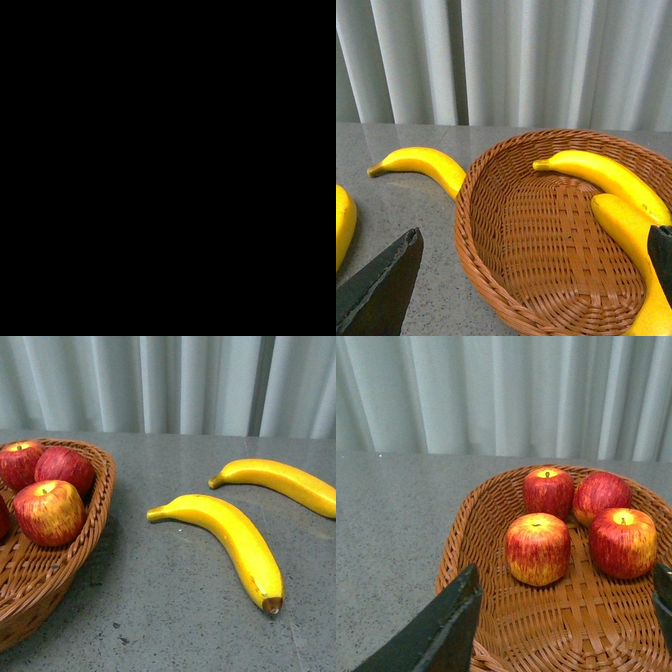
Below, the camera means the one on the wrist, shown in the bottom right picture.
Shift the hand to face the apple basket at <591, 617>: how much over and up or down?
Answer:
right: 4.2 cm, down: 14.2 cm
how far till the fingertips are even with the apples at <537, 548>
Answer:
12.1 cm
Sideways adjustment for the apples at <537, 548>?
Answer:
left: 0.7 cm
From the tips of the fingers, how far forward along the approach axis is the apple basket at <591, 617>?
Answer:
9.2 cm
